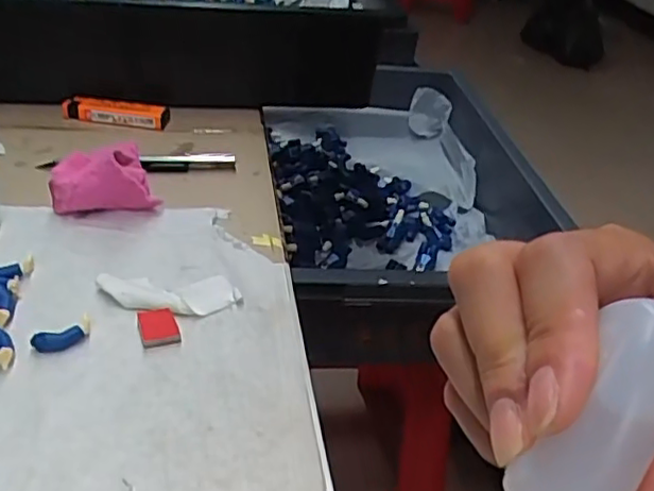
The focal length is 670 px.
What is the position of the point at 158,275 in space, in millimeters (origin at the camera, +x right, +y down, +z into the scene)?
(-94, 17, 374)

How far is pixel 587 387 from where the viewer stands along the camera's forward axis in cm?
13.3

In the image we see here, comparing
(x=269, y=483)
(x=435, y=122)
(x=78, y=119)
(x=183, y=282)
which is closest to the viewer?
(x=269, y=483)

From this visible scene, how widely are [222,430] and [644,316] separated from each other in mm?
201

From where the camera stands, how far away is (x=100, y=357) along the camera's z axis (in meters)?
0.323

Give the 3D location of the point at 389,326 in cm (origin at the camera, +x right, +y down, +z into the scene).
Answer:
(5.8, 7.6, 62.7)

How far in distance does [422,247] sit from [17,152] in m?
0.488

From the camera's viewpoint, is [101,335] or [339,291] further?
[339,291]

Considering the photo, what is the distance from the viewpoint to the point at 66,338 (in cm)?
32.5

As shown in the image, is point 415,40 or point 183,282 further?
point 415,40

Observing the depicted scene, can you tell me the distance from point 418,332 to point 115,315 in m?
0.346

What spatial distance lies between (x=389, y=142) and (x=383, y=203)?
0.829 ft

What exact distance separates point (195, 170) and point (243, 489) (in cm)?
26.5

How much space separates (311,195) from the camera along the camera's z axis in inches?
34.33

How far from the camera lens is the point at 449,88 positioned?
1074 millimetres

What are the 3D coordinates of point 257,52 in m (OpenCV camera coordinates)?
(-0.065, -0.181, 0.630)

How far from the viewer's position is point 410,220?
0.886 meters

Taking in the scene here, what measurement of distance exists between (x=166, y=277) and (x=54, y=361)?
7.7cm

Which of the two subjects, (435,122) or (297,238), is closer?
(297,238)

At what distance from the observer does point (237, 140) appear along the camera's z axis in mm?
517

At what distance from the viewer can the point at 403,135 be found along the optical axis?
113.9cm

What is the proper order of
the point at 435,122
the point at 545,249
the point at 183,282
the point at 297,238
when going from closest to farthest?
1. the point at 545,249
2. the point at 183,282
3. the point at 297,238
4. the point at 435,122

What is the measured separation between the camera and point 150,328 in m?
0.339
